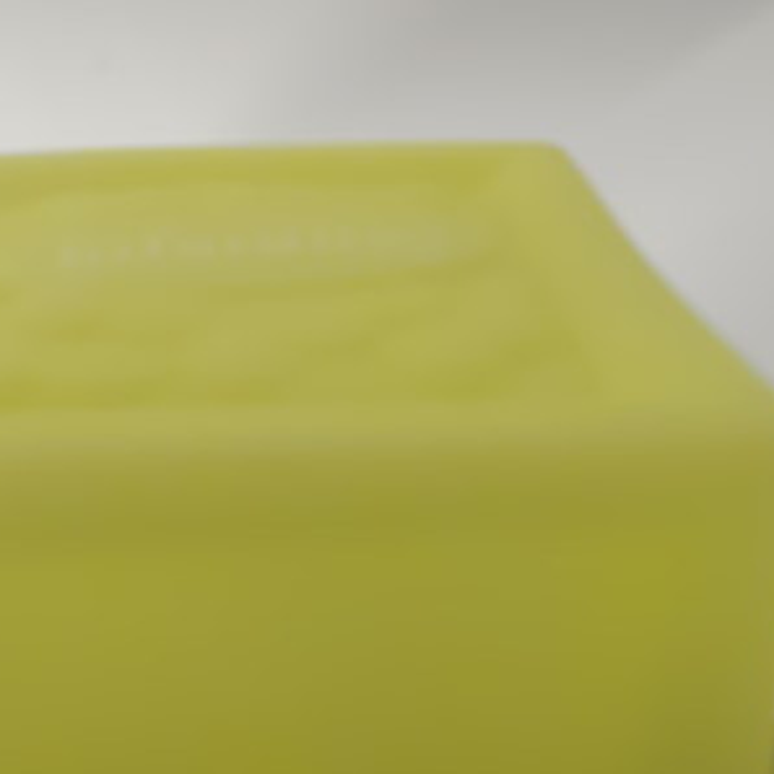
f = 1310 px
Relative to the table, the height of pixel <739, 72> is zero inches.
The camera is nine inches above the table.
